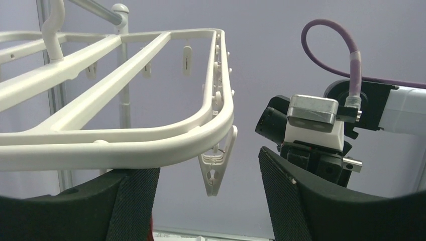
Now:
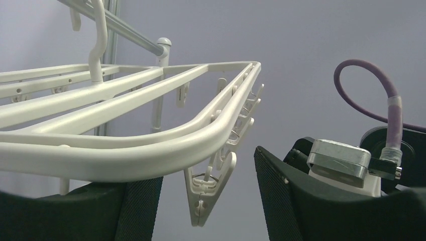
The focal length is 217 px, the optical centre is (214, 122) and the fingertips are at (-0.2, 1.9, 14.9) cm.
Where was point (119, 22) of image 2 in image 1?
out of view
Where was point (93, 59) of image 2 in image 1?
[48, 33]
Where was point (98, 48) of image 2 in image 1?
[54, 21]
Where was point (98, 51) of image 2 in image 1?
[53, 24]
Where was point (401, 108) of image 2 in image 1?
[360, 62]
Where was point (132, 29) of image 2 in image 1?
out of view
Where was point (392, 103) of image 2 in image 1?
[353, 58]
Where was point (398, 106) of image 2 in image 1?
[358, 60]
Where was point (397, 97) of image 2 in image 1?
[357, 52]
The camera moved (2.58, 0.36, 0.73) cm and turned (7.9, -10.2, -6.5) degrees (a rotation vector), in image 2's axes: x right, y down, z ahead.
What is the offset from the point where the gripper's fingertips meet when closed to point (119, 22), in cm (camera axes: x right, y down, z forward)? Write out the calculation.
Same point in image 1: out of view, so can't triangulate
Estimated depth ≈ 28.1 cm
Right of the camera ≈ -12.5 cm
Down from the camera ≈ -13.1 cm
Offset = (right, down, depth) − fingertips = (-12.5, -13.1, 28.1) − (-0.2, 1.9, 14.9) = (-12.3, -15.0, 13.2) cm
Between the fingers? no
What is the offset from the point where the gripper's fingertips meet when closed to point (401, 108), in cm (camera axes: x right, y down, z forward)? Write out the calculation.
Same point in image 1: (360, 62)
Lens distortion: small
Without the rotation = (360, 62) rotated by (-7.9, 10.2, 6.5) degrees = (425, 108)
Shift in x = 425 − 401 = 24 px
Pixels from centre = 425 − 214 = 211 px
Depth = (focal length × move right − pixels from centre × move ahead) ÷ shift = (217 × 2.58 − 211 × 0.73) ÷ 24 = (559.86 − 154.03) ÷ 24 = 405.83 ÷ 24 = 16.9 cm
Right of the camera ≈ 14.8 cm
Down from the camera ≈ -1.1 cm
Offset = (right, down, depth) − fingertips = (14.8, -1.1, 16.9) − (-0.2, 1.9, 14.9) = (15.0, -3.0, 2.0) cm
Between the fingers? no
